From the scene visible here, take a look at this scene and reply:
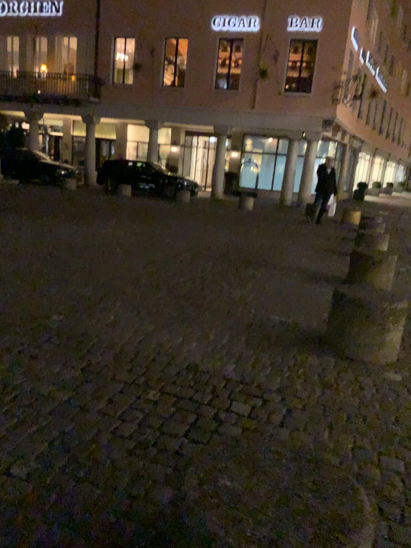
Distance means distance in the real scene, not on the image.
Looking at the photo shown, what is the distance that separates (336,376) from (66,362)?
1582mm

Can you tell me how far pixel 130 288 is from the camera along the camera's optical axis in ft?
13.2

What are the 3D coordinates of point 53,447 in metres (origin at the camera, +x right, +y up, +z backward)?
(-0.60, -0.71, -1.81)

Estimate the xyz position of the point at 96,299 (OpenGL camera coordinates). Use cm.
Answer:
(-85, -25, -361)

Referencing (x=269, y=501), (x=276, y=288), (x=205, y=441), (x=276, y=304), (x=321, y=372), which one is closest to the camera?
(x=269, y=501)

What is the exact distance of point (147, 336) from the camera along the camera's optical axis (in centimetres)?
301

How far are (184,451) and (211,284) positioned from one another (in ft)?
10.3

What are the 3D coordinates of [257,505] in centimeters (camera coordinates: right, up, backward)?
(12, -57, -109)

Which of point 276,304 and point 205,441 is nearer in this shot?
point 205,441

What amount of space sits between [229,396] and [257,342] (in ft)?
2.62

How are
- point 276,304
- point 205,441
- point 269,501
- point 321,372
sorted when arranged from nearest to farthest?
point 269,501
point 205,441
point 321,372
point 276,304

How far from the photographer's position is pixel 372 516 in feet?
3.65

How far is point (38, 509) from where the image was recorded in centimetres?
151

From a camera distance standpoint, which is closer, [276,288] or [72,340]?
[72,340]

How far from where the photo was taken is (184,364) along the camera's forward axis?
2.69m

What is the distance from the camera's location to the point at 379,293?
3025 millimetres

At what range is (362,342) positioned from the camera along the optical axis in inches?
119

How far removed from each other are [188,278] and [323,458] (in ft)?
11.1

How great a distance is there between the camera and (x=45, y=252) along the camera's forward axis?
478 cm

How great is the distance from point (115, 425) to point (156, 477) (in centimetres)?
39

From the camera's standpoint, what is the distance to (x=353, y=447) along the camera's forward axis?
1.98m

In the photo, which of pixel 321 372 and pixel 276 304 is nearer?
pixel 321 372

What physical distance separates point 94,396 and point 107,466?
0.54 meters
